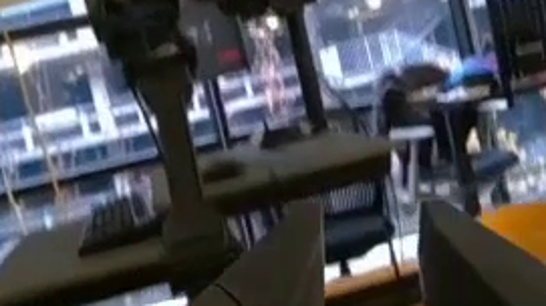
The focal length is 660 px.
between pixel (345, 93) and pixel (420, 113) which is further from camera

Pixel (345, 93)

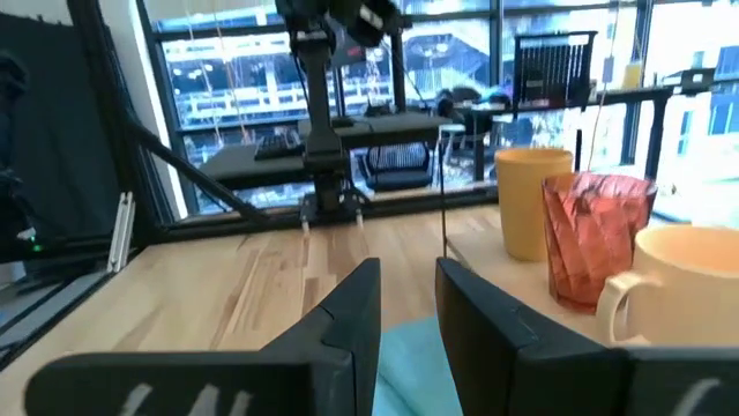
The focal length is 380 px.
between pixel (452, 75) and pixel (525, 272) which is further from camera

Pixel (452, 75)

